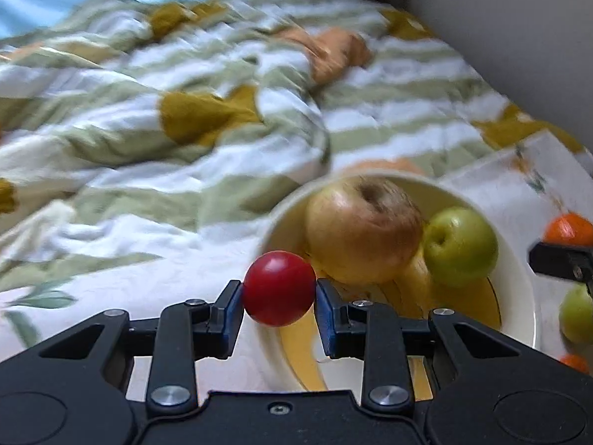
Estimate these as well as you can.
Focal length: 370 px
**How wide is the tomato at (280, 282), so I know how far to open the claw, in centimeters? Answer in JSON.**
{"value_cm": 2.7}

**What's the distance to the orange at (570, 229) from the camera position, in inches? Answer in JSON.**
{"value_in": 5.9}

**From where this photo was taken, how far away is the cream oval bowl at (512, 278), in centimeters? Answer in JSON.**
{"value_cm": 22.4}

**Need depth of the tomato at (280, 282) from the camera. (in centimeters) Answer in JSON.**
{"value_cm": 13.0}

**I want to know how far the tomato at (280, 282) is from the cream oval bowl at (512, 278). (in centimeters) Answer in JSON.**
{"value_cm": 19.3}

